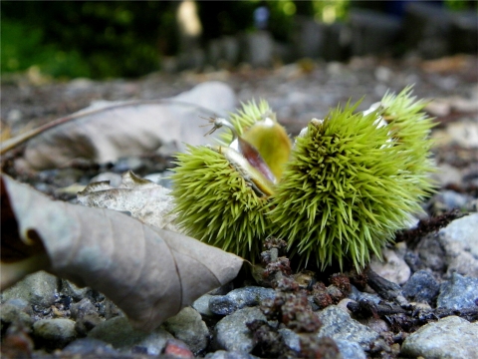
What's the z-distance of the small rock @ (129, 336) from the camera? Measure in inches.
Roughly 6.6 in

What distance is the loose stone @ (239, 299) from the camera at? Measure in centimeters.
Roughly 18.5 cm

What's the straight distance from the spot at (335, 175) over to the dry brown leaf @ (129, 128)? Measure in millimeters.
Roughly 112 mm

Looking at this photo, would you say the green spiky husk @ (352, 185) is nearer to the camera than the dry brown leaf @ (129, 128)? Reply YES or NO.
YES

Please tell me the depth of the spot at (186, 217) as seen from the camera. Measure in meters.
Roughly 0.195 m

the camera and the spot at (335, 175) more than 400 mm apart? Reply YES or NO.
NO

